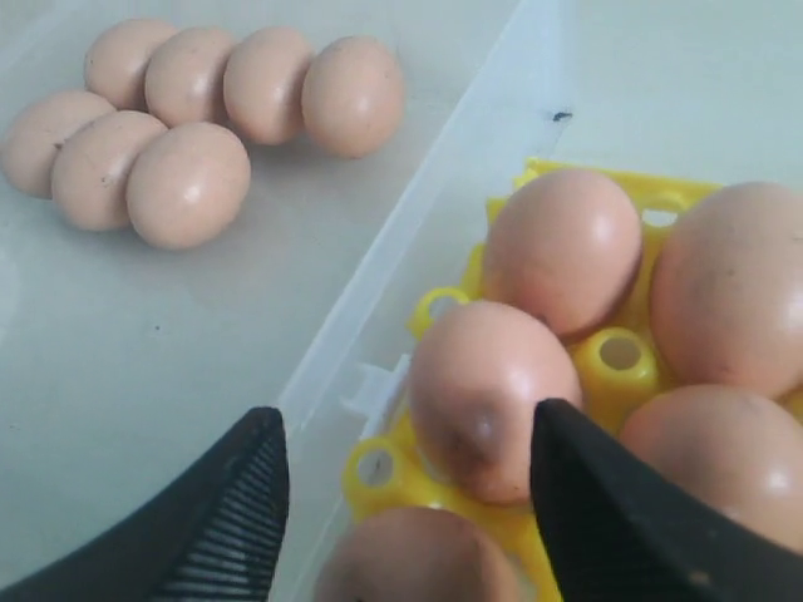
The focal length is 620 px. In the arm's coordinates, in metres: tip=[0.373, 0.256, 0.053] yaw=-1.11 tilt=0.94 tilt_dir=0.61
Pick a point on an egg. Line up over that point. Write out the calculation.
Egg: pixel (488, 395)
Spot straight below the gripper: (432, 493)
Error right in the picture ≈ 0.016 m
Error up in the picture ≈ 0.014 m
Picture right, in the arm's axes = (cos(yaw), sin(yaw)) = (cos(-1.11), sin(-1.11)) = (0.445, -0.896)
Picture up, in the arm's axes = (-sin(yaw), cos(yaw)) = (0.896, 0.445)
Move = error right · picture right + error up · picture up = 0.016 · (0.445, -0.896) + 0.014 · (0.896, 0.445) = (0.020, -0.008) m
New position = tip + move = (0.373, 0.256) + (0.020, -0.008) = (0.393, 0.248) m
Distance to move = √(0.020² + (-0.008)²) = 0.022 m
Lined up already (within 0.02 m)? 0.022 ≥ 0.02, so no
